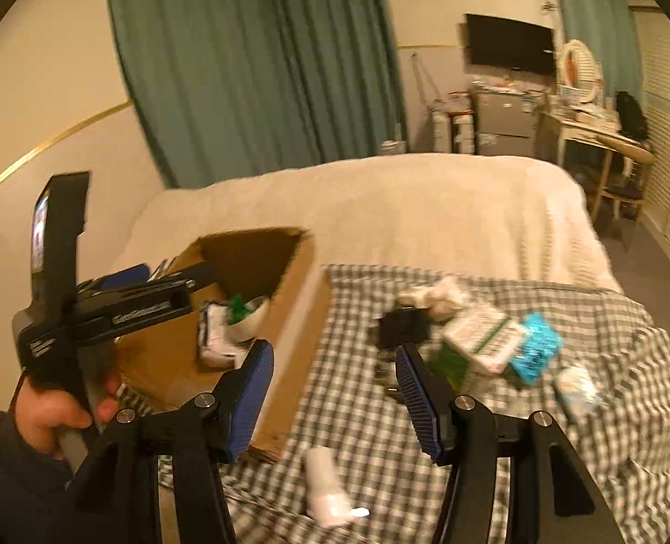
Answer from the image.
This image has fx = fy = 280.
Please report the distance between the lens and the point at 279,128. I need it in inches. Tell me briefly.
The point at 279,128 is at a depth of 76.4in.
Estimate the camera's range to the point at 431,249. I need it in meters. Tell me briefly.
In this image, the depth of the point at 431,249 is roughly 0.472m.
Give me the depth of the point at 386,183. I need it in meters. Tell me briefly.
Looking through the camera, the point at 386,183 is about 0.579m away.
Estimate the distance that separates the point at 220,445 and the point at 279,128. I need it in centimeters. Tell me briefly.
Taking depth into account, the point at 220,445 and the point at 279,128 are 223.8cm apart.
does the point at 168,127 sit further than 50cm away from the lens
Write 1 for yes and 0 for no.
1
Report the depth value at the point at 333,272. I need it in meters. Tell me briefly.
The range from the camera to the point at 333,272 is 0.490m.
